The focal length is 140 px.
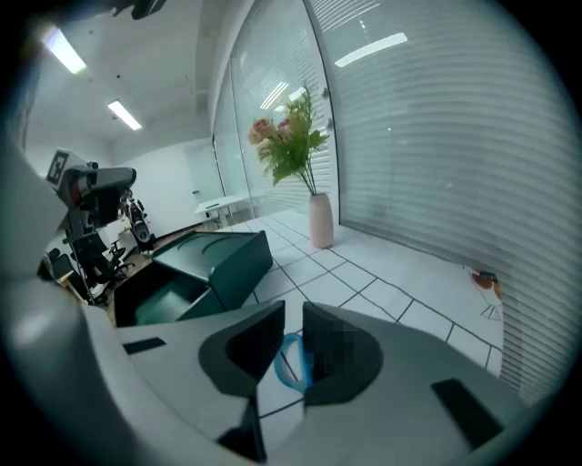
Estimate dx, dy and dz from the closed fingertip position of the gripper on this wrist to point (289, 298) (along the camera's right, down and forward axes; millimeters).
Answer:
(4, 52, 101)

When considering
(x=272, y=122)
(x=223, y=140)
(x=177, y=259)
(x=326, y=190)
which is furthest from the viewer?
(x=223, y=140)

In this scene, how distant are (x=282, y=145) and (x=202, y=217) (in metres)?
4.689

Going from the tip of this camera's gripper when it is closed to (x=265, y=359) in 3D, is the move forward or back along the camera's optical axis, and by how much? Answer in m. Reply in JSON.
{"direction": "back", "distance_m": 0.033}

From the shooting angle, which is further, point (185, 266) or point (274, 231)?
point (274, 231)

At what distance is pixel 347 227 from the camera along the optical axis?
433 mm

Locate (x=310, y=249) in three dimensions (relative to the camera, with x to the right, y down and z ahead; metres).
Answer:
(0.047, 0.041, 0.340)

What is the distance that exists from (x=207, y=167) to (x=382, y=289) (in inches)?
189.41

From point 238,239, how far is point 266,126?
212 mm

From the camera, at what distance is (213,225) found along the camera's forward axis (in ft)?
11.844

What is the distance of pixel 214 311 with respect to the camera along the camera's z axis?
152 mm

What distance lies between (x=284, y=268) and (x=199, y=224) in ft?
15.374

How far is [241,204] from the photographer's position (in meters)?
1.893

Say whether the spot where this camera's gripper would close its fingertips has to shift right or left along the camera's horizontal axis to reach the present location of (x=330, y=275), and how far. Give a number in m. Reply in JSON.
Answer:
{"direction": "right", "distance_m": 0.080}

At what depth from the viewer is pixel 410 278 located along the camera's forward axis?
19.5 cm

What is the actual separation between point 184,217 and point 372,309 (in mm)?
4912

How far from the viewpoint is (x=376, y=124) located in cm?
25.7

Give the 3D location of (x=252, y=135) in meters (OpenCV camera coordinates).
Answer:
(-0.066, -0.166, 0.196)

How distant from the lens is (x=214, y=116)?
82.75 inches

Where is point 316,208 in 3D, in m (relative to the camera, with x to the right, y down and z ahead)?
(0.053, -0.052, 0.283)

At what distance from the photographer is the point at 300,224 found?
0.518 meters

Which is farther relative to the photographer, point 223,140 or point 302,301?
point 223,140

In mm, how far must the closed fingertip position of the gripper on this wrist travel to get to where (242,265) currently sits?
122

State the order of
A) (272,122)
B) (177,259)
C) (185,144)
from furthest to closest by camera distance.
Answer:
(185,144)
(177,259)
(272,122)

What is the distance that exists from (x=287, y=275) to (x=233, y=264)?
114mm

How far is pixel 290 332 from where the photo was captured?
0.155 m
